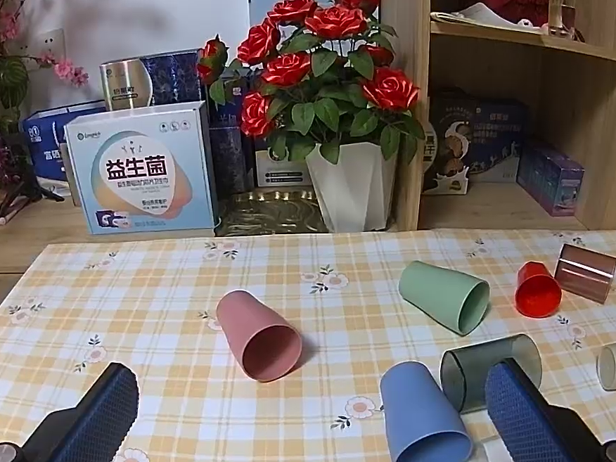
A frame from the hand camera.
Operator: If we keep only the pixel columns to the left of the blue cup at pixel 423,432's center, is the red cup at pixel 538,290's center kept?
A: no
B: yes
Robot: A
Operator: If a robot that mixes up left and right were told to grab the one on the right in this view, which of the green cup at pixel 444,297 or the red cup at pixel 538,290 would it grab?
A: the green cup
B: the red cup
Robot: A
Operator: Which direction, right or left, would a camera pan that heads toward the printed box at pixel 140,177?
A: right
B: left
Robot: B
Operator: Dragging both straight at the camera, does the green cup at pixel 444,297 reach it after the blue cup at pixel 423,432?
A: yes
B: no
Robot: A
Operator: Towing the red cup at pixel 538,290 and the blue cup at pixel 423,432 away from the lens together, is the red cup at pixel 538,290 the trailing one?
A: no
B: yes
Robot: A
